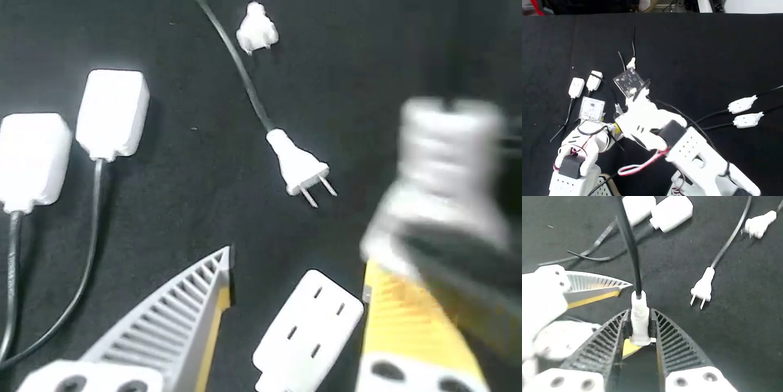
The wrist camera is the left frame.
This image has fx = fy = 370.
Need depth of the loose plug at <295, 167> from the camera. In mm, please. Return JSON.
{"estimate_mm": 207}
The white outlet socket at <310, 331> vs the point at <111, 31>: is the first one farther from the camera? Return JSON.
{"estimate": false}
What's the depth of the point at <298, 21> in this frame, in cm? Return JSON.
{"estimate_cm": 26.6}
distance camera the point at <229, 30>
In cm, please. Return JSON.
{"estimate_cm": 25.9}
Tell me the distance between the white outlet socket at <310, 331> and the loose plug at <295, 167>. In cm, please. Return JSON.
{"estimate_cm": 8.5}
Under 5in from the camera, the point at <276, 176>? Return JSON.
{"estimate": false}
